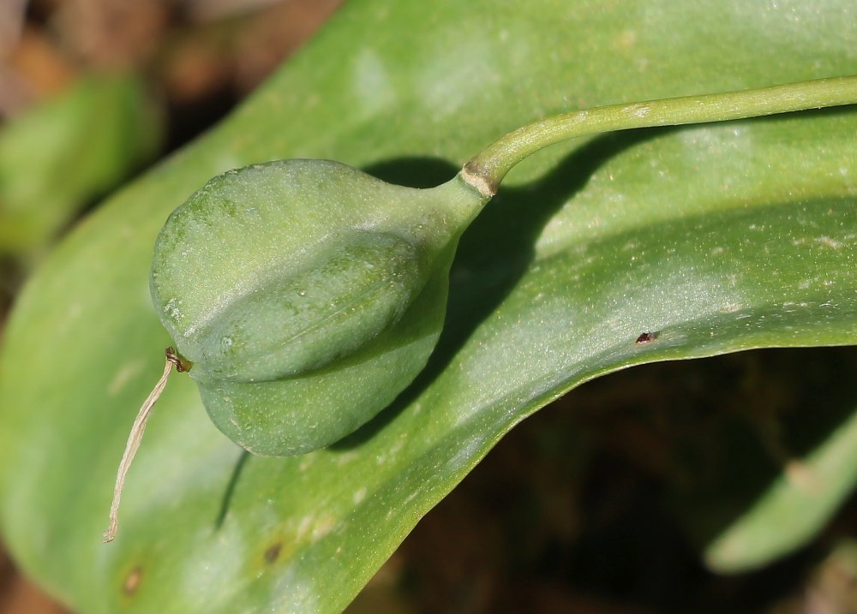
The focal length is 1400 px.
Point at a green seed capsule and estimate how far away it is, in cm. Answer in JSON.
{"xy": [305, 296], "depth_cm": 6.3}
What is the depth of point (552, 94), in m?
0.07
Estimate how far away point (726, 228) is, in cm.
6.8
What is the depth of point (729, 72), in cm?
7.1
